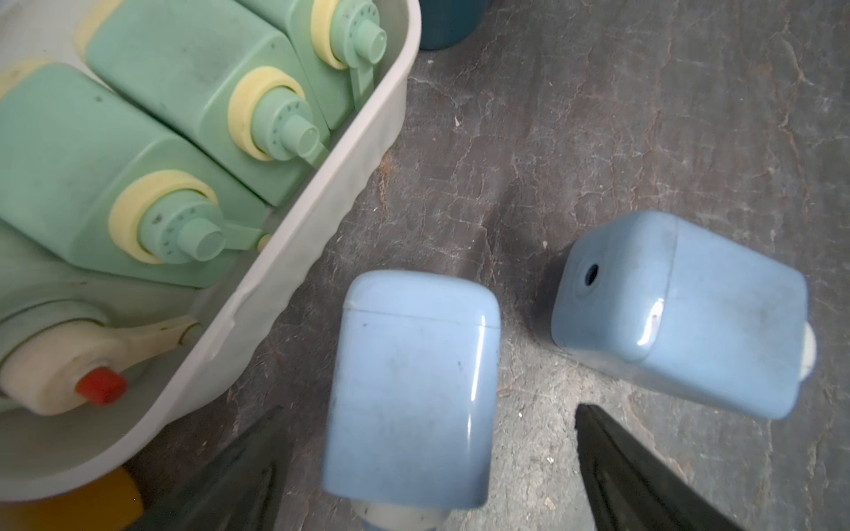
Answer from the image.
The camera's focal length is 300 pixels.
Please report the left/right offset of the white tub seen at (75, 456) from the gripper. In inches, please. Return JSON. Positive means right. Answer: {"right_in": -4.5}
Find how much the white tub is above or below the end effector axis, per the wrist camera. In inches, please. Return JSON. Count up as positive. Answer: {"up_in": -0.4}
